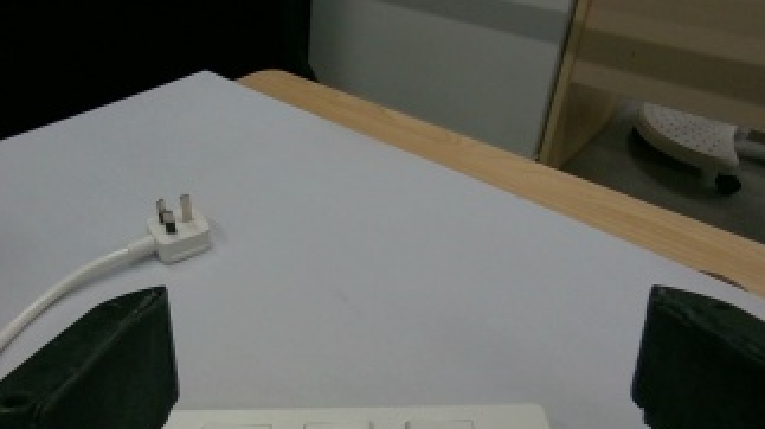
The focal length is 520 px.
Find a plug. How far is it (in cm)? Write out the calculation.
Pixel: (181, 233)
Endpoints: (153, 236), (202, 218)
Apparent span = sqrt((202 - 153)^2 + (236 - 218)^2) = 52 px
Physical span: about 3.4 cm
Distance from the camera = focal length * physical span / apparent span = 520 * 3.4 / 52 = 34.0 cm
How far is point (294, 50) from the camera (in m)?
1.36
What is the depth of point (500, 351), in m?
0.28
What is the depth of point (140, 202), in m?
0.39
